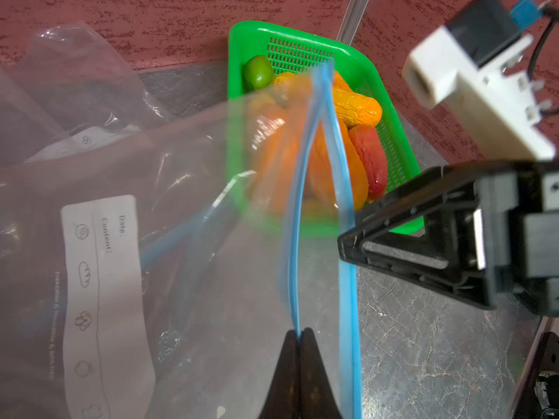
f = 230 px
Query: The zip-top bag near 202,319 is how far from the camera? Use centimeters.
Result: The camera is 27.0cm from the zip-top bag near 202,319.
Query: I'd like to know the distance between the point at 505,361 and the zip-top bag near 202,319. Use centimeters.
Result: Around 43.1cm, point to point.
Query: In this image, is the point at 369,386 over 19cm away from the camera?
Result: Yes
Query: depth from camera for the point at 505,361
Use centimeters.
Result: I'd say 32.0cm.
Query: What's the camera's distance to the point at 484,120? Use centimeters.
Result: 12.2cm from the camera.
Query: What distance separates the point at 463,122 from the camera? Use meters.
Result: That's 0.138m.
